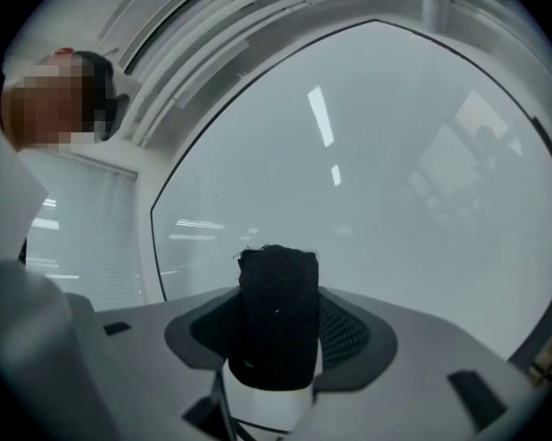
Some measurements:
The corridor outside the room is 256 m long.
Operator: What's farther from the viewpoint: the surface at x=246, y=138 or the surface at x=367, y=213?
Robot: The surface at x=246, y=138
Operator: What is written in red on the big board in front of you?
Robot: Nothing; the board is blank.
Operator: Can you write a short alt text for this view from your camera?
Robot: A gripper holds a dark, fabric-like block in front of a shiny white panel, with a person off to one side.
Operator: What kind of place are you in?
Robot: Indoors, in a room like an office
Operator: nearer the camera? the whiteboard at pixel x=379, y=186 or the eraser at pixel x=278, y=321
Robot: The eraser
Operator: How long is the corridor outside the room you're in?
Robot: 256 m
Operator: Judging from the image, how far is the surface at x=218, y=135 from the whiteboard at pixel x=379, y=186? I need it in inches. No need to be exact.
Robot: 16 inches
